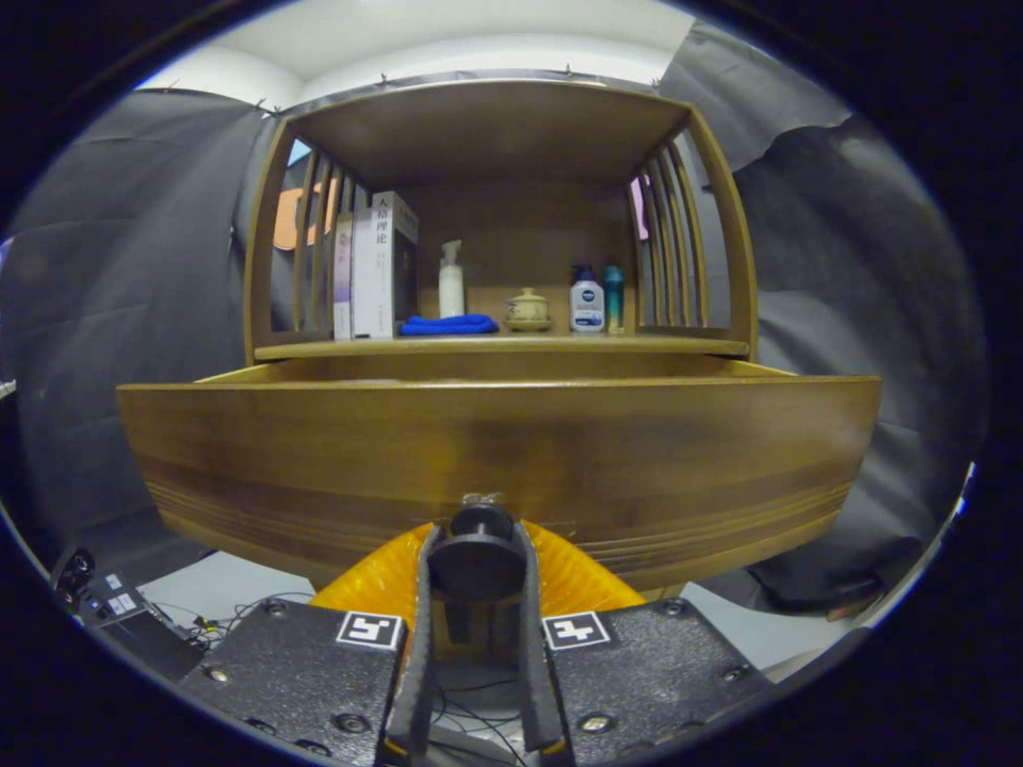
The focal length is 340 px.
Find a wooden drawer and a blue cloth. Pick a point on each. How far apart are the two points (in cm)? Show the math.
Wooden drawer: pixel (680, 456), depth ≈ 12.9 cm
Blue cloth: pixel (471, 323), depth ≈ 50.1 cm
Difference across the image ≈ 17.7 cm
Depth difference = 50.1 - 12.9 = 37.2 cm
Distance = √(difference across the image² + depth difference²) = √(17.7² + 37.2²) = 41.2 cm
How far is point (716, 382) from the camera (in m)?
0.123
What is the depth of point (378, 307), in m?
0.486
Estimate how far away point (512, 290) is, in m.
0.625
